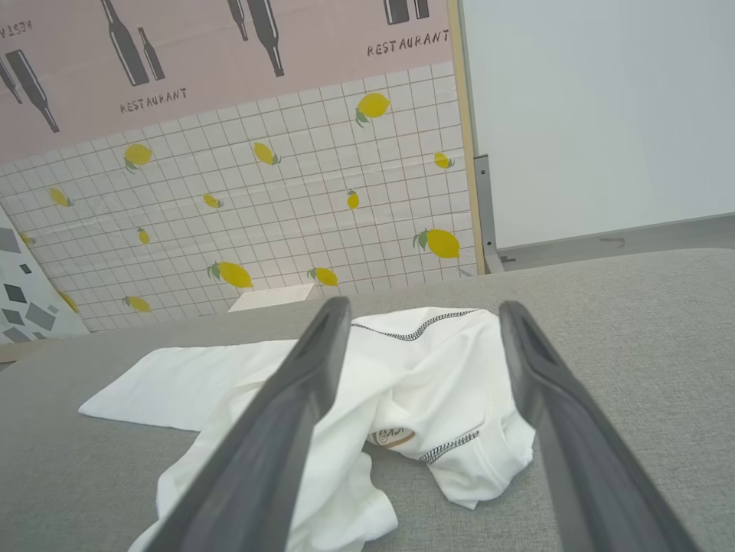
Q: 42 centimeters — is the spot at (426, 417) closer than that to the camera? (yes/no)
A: Yes
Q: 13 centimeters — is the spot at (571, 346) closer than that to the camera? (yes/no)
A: No
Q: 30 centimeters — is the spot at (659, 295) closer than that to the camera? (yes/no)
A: No
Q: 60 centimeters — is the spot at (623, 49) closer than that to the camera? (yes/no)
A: No
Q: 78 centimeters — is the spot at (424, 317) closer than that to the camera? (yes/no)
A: Yes
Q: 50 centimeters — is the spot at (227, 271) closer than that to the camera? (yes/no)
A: No
